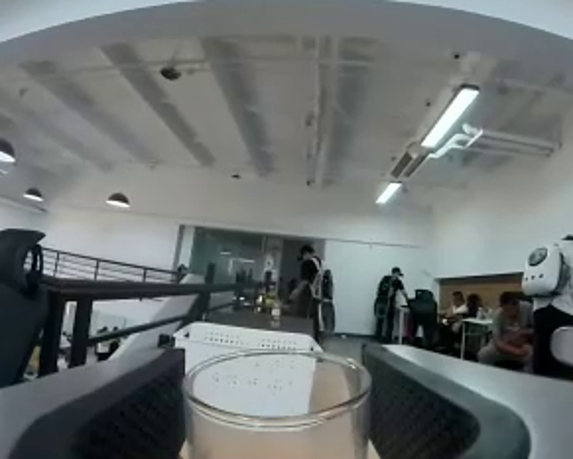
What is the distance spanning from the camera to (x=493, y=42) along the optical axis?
1003 millimetres

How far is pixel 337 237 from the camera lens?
21.478ft

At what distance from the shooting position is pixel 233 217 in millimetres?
6665

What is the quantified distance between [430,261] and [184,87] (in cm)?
605.3

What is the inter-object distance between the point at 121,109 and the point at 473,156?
238.09 inches

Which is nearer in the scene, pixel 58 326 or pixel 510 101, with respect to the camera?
pixel 58 326

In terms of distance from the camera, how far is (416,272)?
6399mm

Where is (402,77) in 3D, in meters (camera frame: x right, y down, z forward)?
(1.387, -1.765, 3.142)

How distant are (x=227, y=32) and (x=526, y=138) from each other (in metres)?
3.44

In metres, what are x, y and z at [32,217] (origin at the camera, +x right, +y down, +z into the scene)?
(-6.582, -0.198, 6.279)

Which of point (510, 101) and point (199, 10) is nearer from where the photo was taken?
point (199, 10)

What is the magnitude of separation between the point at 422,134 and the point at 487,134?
4.218ft

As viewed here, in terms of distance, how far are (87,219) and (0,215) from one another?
2.75 meters

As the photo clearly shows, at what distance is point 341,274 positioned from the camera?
649.6 centimetres

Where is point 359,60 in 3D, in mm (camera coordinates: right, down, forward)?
(832, -1878, 2986)

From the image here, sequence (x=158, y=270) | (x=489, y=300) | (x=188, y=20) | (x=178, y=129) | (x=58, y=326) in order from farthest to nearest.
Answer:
1. (x=158, y=270)
2. (x=178, y=129)
3. (x=489, y=300)
4. (x=188, y=20)
5. (x=58, y=326)

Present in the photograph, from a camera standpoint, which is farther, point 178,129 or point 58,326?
point 178,129

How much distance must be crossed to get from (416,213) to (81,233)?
26.188 ft

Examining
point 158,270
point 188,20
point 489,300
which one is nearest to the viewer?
point 188,20

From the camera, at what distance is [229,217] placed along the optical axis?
6.67m

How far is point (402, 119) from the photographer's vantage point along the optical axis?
3981 mm

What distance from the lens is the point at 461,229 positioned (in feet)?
17.36

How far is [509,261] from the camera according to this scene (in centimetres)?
382.8
